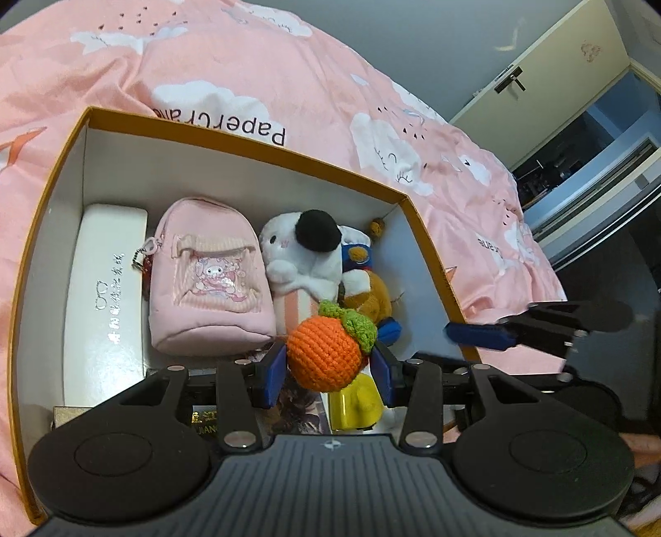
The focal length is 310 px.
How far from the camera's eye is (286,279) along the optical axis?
0.743 feet

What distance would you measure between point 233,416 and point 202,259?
0.15 meters

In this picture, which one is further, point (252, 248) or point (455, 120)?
point (455, 120)

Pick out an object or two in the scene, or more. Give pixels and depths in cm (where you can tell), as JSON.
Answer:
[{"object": "cream wardrobe", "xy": [550, 79], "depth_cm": 137.7}, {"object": "orange crocheted fruit", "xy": [324, 357], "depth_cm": 13.3}, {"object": "open orange-rimmed box", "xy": [243, 143], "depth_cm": 19.8}, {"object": "white glasses case", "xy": [103, 289]}, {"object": "pink mini backpack", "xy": [209, 281], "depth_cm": 19.2}]

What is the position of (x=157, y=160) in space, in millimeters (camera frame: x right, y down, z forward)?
(-123, -81, 181)

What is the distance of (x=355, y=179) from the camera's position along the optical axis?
263mm

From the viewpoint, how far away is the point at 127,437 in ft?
0.17

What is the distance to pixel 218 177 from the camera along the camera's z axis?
21.6cm

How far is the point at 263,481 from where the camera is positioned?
0.05 m

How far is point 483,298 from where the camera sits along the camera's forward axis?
39.5 centimetres

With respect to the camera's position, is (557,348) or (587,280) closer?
(557,348)

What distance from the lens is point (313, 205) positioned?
0.908 feet

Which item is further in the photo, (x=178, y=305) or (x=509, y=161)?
(x=509, y=161)

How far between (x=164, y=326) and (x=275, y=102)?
0.937 ft

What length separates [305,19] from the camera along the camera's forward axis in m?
1.27

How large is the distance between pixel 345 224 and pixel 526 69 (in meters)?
2.06

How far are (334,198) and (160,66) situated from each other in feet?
0.89

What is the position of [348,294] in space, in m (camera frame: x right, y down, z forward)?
(0.014, 0.016, 0.262)
